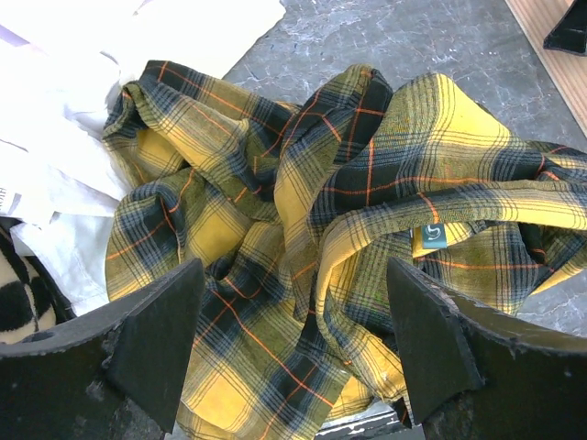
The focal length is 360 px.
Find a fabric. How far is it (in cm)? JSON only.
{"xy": [27, 313], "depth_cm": 25.1}
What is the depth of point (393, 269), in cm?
13.5
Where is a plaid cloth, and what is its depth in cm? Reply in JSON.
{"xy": [294, 201], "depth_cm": 26.9}
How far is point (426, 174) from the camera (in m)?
0.23
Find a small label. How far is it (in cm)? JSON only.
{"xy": [433, 233], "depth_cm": 22.9}
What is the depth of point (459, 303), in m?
0.10
